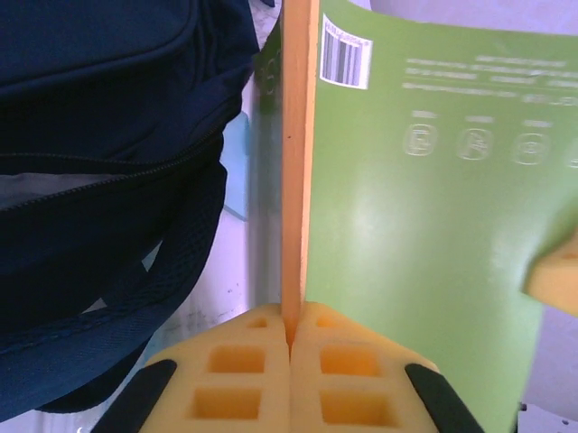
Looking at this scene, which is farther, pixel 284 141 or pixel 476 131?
pixel 476 131

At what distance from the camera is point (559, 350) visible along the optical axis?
1.970ft

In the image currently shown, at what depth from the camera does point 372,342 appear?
0.07m

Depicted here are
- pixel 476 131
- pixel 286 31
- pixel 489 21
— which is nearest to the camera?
pixel 286 31

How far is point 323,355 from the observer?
0.07 meters

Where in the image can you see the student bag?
(109,135)

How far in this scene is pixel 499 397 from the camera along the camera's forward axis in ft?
0.52

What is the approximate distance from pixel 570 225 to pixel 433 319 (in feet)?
0.21

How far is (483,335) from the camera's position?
5.81 inches

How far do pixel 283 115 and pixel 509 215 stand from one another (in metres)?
0.11

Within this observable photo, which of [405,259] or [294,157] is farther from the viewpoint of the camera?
[405,259]

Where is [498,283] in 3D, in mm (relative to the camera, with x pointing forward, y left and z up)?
(142, -87, -28)

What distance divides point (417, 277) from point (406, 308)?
1.4cm

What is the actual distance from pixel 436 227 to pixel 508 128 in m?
0.04

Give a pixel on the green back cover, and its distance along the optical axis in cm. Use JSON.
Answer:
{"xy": [415, 226], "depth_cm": 13.6}

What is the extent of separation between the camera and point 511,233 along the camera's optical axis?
138mm

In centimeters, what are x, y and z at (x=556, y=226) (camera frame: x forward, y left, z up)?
(13.6, -10.6, -0.4)

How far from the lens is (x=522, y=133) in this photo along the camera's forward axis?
0.427 ft

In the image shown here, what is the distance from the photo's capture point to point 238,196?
0.935 ft
